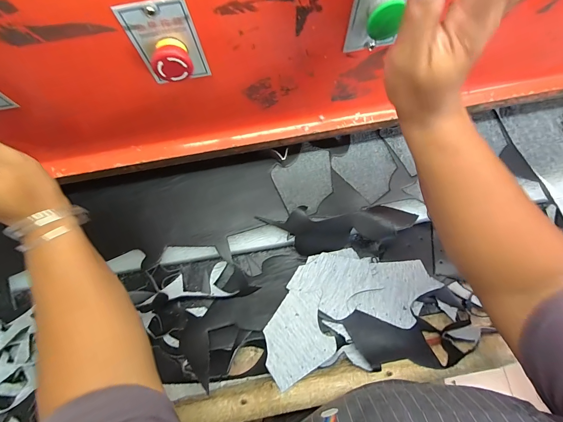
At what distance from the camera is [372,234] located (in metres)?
0.468

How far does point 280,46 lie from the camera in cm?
31.6

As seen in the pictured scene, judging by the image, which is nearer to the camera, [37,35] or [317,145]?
[37,35]

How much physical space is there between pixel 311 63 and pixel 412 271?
0.340 m

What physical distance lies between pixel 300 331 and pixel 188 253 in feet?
0.700

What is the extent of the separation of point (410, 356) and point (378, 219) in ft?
0.660

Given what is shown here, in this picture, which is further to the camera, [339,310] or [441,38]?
[339,310]

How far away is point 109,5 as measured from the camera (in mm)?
242

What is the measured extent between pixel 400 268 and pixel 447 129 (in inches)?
10.93

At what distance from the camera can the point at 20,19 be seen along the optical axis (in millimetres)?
240

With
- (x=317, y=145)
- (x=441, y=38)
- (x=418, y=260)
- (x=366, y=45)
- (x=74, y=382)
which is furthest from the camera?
(x=317, y=145)

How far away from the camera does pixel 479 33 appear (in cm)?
19.5

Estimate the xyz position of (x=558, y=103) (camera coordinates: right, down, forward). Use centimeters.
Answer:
(49.9, -19.5, 52.9)

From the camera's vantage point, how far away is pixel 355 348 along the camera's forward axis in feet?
1.391

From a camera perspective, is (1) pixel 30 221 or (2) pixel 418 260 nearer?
(1) pixel 30 221

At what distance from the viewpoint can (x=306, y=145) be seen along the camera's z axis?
0.516 m

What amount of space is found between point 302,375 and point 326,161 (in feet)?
1.097

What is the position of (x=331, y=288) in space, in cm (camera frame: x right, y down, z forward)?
(7.9, 12.2, 46.0)

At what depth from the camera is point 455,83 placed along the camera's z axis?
22.4 centimetres

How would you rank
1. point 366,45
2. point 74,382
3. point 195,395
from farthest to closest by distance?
point 195,395 → point 366,45 → point 74,382

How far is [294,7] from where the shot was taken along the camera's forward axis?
274 mm

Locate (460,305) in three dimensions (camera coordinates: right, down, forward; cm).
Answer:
(27.1, 14.3, 44.4)

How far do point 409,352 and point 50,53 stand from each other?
0.581m
